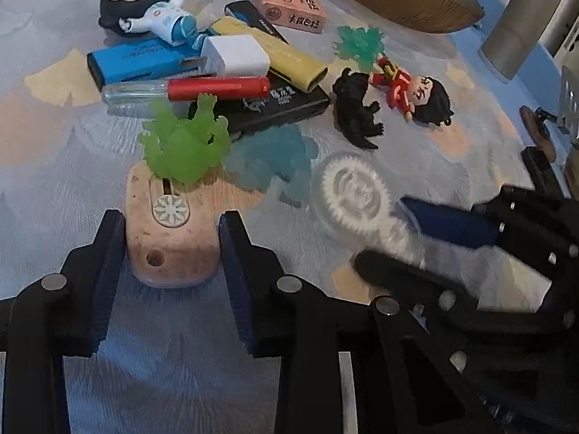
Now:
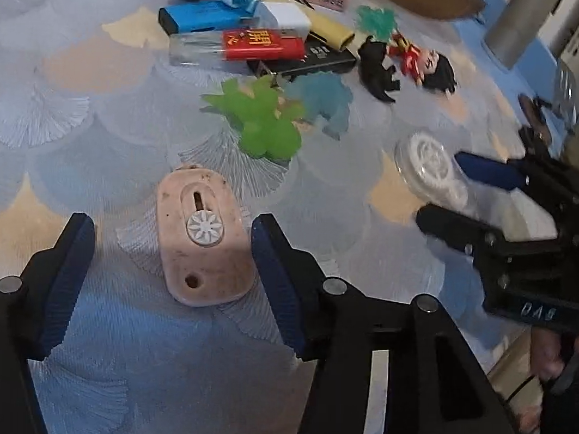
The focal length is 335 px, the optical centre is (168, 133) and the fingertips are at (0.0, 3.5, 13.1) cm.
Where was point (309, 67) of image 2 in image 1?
[265, 118]
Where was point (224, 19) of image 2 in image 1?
[163, 62]
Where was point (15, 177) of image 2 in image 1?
out of view
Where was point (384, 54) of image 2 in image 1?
[365, 87]
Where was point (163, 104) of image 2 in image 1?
[76, 182]
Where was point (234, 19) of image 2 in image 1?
[176, 61]
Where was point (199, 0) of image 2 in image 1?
[136, 39]
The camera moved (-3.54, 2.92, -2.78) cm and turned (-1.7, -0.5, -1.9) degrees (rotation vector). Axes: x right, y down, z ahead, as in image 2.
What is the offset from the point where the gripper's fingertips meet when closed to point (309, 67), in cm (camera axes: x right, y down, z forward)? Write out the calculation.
Same point in image 1: (265, 118)
Lens distortion: too large to triangulate
Depth by eye ≈ 18.5 cm
Right of the camera ≈ 8.4 cm
Down from the camera ≈ -4.0 cm
Offset = (right, down, depth) − fingertips = (8.4, -4.0, 18.5) − (0.0, 3.5, 13.1) = (8.4, -7.5, 5.4) cm
Would closing now pinch that exact spot? no
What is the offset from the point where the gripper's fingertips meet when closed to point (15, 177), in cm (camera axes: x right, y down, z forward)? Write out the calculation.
Same point in image 1: out of view, so can't triangulate
Depth by eye ≈ 13.1 cm
Right of the camera ≈ -6.5 cm
Down from the camera ≈ 1.8 cm
Offset = (right, down, depth) − fingertips = (-6.5, 1.8, 13.1) − (0.0, 3.5, 13.1) = (-6.5, -1.7, 0.0) cm
Would closing now pinch that exact spot? no
